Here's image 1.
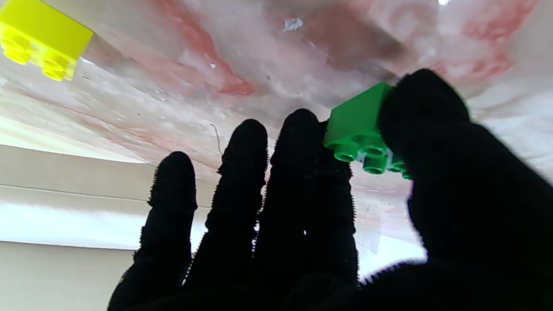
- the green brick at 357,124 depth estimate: 101 mm.
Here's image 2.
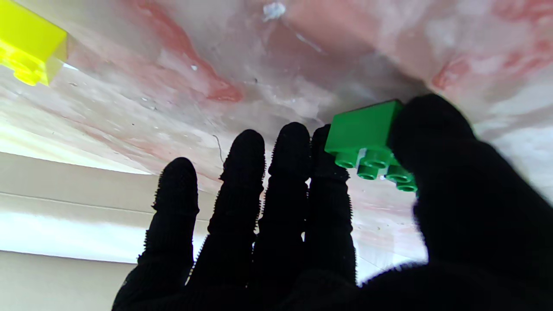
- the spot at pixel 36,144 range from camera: 371 mm.
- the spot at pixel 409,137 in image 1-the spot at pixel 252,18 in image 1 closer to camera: The spot at pixel 409,137 in image 1.
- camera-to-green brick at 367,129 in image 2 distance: 99 mm.
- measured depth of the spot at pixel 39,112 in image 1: 288 mm.
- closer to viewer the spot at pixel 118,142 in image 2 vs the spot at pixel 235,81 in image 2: The spot at pixel 235,81 in image 2.
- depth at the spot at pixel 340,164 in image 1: 123 mm.
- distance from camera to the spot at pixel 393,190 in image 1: 283 mm.
